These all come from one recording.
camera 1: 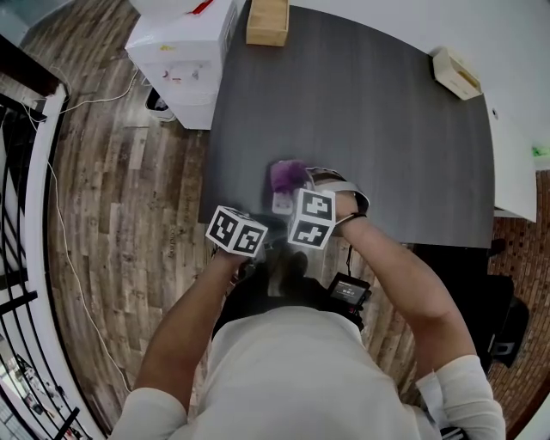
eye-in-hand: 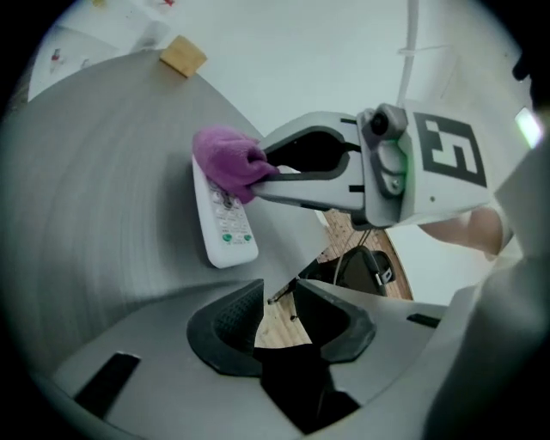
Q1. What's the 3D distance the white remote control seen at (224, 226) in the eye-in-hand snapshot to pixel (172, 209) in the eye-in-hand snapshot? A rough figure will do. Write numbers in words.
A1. four centimetres

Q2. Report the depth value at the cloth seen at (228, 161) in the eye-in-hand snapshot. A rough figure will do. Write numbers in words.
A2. ten centimetres

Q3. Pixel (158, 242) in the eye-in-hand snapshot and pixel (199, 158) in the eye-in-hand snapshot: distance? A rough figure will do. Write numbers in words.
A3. eight centimetres

